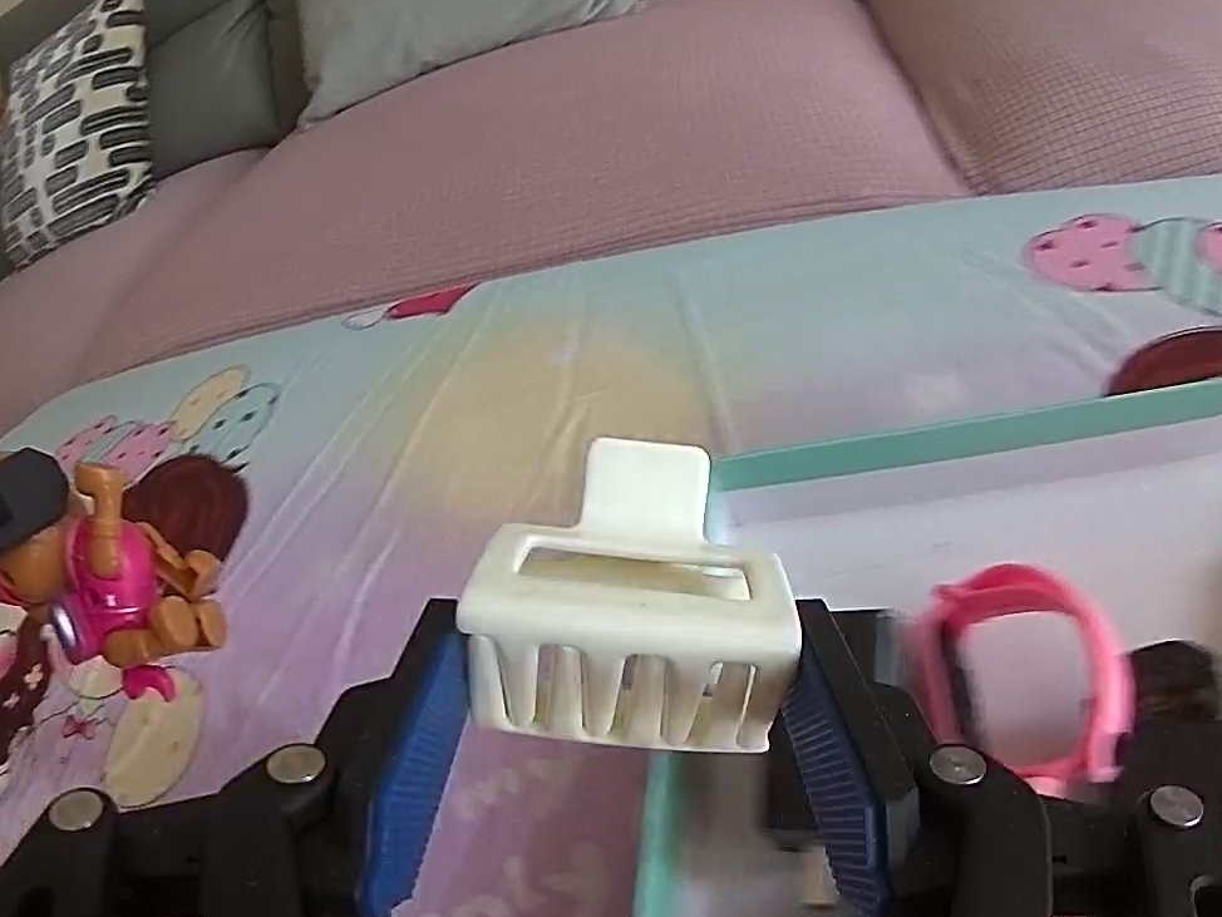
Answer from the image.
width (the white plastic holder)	0.05 m.
